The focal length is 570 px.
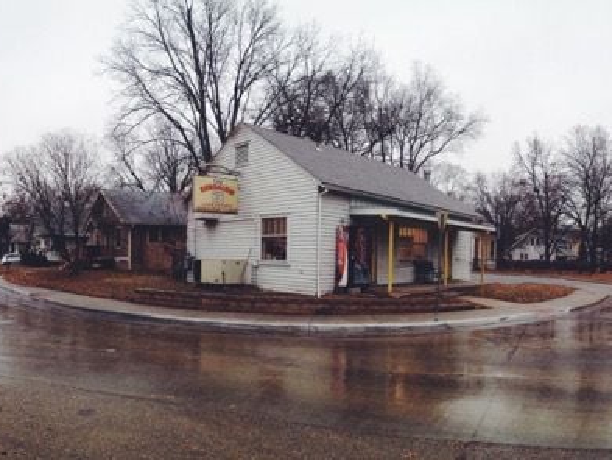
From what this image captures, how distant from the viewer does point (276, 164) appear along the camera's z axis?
19183mm

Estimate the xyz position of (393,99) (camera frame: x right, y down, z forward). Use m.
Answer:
(7.13, -10.66, 45.83)

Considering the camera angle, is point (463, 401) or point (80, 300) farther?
point (80, 300)

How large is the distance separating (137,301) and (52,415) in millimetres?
12419

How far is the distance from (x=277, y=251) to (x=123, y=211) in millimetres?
22547

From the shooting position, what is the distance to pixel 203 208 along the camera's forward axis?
63.2ft

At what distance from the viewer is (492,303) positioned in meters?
17.7

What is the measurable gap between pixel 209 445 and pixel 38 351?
6.10m

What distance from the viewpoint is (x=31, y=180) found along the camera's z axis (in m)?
49.0

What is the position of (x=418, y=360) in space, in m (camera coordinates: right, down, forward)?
(1.86, 2.17, 9.29)

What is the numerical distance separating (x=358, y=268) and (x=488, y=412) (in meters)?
12.2

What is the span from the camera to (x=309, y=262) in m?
17.7

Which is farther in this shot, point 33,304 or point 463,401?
point 33,304

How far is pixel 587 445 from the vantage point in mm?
5019

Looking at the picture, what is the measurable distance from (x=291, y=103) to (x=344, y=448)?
30118 mm

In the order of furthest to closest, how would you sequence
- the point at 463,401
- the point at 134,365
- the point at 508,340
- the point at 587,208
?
the point at 587,208 → the point at 508,340 → the point at 134,365 → the point at 463,401

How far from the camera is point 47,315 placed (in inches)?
627

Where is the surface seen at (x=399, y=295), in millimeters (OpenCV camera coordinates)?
(2867, 1997, 17187)

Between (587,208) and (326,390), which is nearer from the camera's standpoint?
(326,390)

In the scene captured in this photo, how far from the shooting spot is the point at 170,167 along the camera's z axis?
4583 centimetres

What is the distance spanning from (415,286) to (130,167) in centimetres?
3848

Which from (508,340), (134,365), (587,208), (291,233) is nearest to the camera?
(134,365)

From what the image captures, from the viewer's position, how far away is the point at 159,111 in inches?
1222
